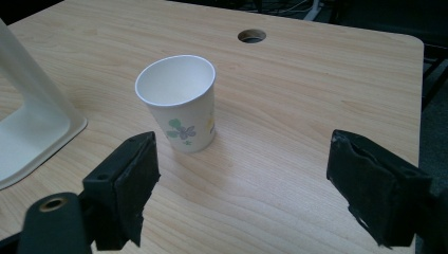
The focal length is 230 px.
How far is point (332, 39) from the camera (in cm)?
37.0
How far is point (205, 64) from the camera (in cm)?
21.4
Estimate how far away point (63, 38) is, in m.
0.46
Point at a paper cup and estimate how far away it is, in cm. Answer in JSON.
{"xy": [174, 82], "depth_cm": 23.8}
